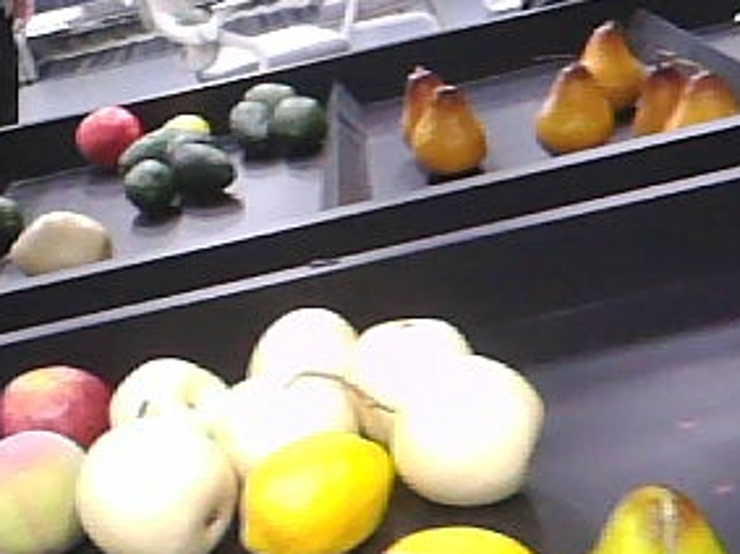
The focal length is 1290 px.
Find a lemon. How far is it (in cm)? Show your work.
Location: (315, 497)
Opposite edges: (244, 496), (390, 496)
Apparent size = 390 - 244 = 146 px
Physical size ≈ 7.7 cm
Distance from the camera = focal length × physical size / apparent size = 1290 × 7.7 / 146 = 68.0 cm
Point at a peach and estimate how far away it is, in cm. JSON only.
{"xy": [19, 484], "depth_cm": 72.9}
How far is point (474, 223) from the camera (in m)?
1.015
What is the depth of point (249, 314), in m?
0.914
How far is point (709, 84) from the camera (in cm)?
109.4
